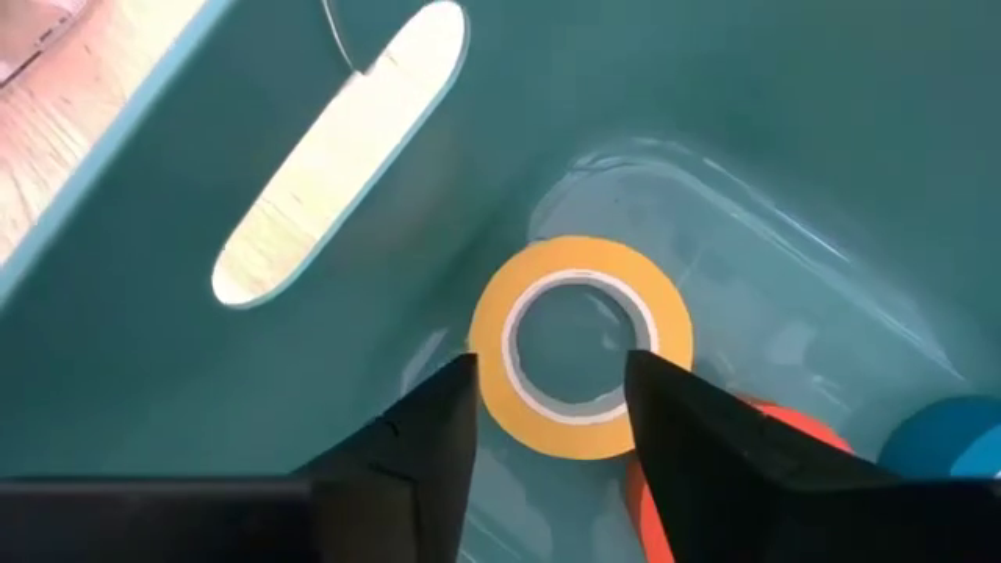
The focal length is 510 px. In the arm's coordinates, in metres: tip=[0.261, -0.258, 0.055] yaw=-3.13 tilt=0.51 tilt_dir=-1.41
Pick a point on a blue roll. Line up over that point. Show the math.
Blue roll: at (954, 446)
Spot straight below the gripper: (549, 366)
Offset right in the picture ≈ 0.111 m
Offset up in the picture ≈ -0.021 m
Picture right, in the arm's axes = (cos(yaw), sin(yaw)) = (cos(-3.13), sin(-3.13)) = (-1.000, -0.012)
Picture up, in the arm's axes = (-sin(yaw), cos(yaw)) = (0.012, -1.000)
Move = offset right × picture right + offset up × picture up = 0.111 × (-1.000, -0.012) + (-0.021) × (0.012, -1.000) = (-0.111, 0.020) m
Target = tip + move = (0.261, -0.258) + (-0.111, 0.020) = (0.150, -0.238) m
Distance to move = √((-0.111)² + 0.020²) = 0.113 m
Lined up already (within 0.02 m)? 0.113 ≥ 0.02, so no
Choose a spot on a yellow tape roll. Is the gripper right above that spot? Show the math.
Yellow tape roll: at (582, 344)
Spot straight below the gripper: (549, 366)
Offset right in the picture ≈ 0.010 m
Offset up in the picture ≈ 0.006 m
Picture right, in the arm's axes = (cos(yaw), sin(yaw)) = (cos(-3.13), sin(-3.13)) = (-1.000, -0.012)
Picture up, in the arm's axes = (-sin(yaw), cos(yaw)) = (0.012, -1.000)
Move = offset right × picture right + offset up × picture up = 0.010 × (-1.000, -0.012) + 0.006 × (0.012, -1.000) = (-0.010, -0.006) m
Target = tip + move = (0.261, -0.258) + (-0.010, -0.006) = (0.251, -0.264) m
Distance to move = √((-0.010)² + (-0.006)²) = 0.012 m
Lined up (within 0.02 m)? 0.012 < 0.02, so yes
